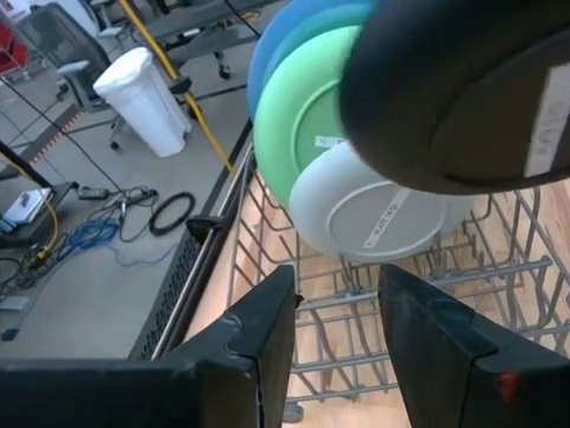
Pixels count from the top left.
**In the actual world, pixel column 139, row 205 is how far from pixel column 44, row 127?**
Roughly 2.11 m.

**In the actual world, pixel column 226, row 322 is how far from pixel column 295, row 205?**
Roughly 0.31 m.

**In the actual world, pixel column 118, row 338 is how far from pixel column 111, row 131?**
Roughly 2.37 m.

**If I'm looking through this camera, how far away is pixel column 118, row 338?**
Roughly 1.74 m.

**I'd like to know which is nearer the camera: pixel column 295, row 205 or pixel column 44, row 127.**
Pixel column 295, row 205.

**How far from the camera would you say pixel column 139, row 205 is?**
Roughly 2.47 m.

**What's the camera's distance to pixel column 203, row 95?**
Roughly 3.24 m.

